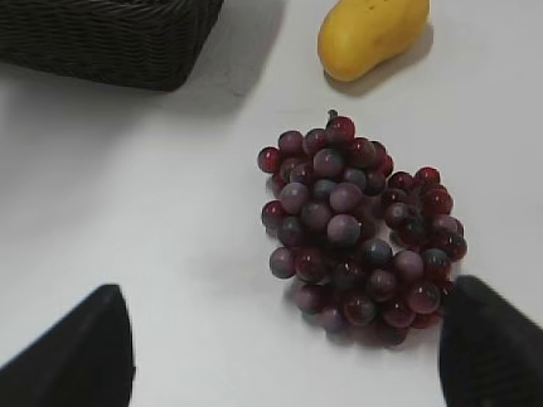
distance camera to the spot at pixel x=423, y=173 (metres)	0.385
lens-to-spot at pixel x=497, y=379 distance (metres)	0.095
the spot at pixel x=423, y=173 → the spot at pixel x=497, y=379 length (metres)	0.300
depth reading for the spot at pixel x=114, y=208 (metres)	0.437
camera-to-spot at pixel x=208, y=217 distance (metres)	0.424
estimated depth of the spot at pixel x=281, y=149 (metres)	0.409
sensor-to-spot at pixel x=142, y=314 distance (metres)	0.387
